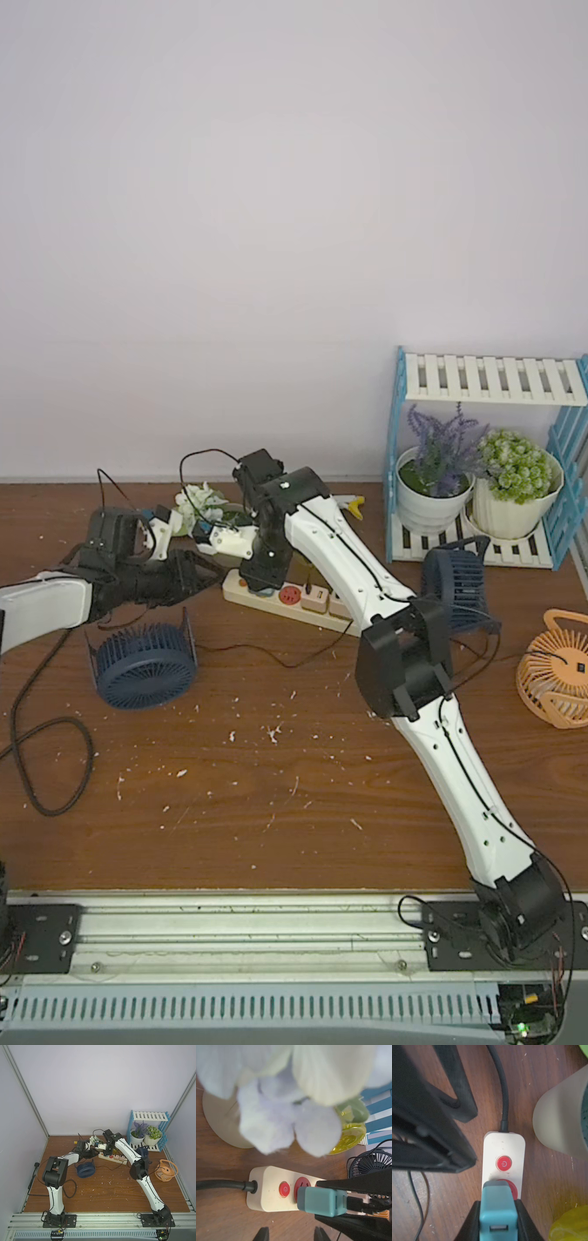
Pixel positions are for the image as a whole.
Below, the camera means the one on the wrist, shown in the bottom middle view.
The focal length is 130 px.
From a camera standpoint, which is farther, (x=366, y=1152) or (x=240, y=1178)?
(x=366, y=1152)

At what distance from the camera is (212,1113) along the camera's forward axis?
0.126 meters

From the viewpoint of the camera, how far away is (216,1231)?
116 mm

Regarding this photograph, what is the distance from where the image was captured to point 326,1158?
0.323 meters

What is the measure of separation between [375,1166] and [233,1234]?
0.370m

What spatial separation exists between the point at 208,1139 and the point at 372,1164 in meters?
0.389

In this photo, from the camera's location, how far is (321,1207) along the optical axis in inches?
5.17

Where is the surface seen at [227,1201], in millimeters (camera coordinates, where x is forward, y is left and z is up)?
(131, 71, -60)

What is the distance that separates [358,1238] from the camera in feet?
0.360

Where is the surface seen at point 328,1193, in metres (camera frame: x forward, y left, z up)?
(0.132, -0.036, -0.050)

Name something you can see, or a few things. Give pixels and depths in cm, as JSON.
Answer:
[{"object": "teal plug", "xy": [319, 1201], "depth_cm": 13.5}]

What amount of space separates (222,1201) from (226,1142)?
0.196ft

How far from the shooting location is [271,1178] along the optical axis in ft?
0.480

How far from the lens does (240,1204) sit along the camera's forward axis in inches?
5.49

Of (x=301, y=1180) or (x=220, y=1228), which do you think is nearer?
(x=220, y=1228)

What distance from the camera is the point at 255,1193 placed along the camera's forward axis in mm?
140

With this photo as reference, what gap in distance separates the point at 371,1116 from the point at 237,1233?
34.1 cm
